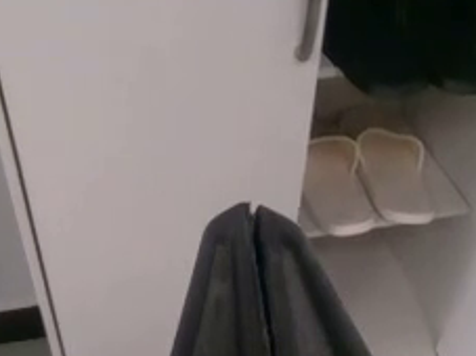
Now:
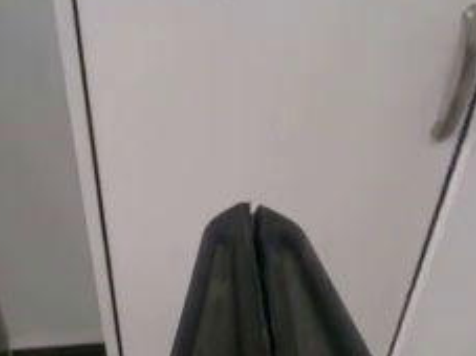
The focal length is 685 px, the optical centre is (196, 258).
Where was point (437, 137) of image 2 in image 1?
[299, 57]
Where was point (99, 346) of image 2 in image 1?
[35, 310]
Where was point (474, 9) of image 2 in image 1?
out of view
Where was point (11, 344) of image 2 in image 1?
out of view
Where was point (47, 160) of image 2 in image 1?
out of view
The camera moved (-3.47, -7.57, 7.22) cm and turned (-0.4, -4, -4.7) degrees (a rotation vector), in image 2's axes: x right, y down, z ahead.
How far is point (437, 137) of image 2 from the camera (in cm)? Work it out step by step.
In image 1: (299, 57)
Lens distortion: small
Without the rotation = (299, 57) rotated by (0.4, 4, 4.7) degrees = (365, 60)
Parallax in y = 60 - 137 = -77 px
Pixels from centre = 60 - 258 = -198 px
Depth = (focal length · move down - pixels from centre · move ahead) / parallax = (685 · (-7.57) - (-198) · 7.22) / (-77) = (-5185.45 - (-1429.56)) / (-77) = -3755.89 / (-77) = 48.8 cm
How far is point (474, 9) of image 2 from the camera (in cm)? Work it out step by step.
In image 1: out of view, so can't triangulate
Depth ≈ 42.3 cm
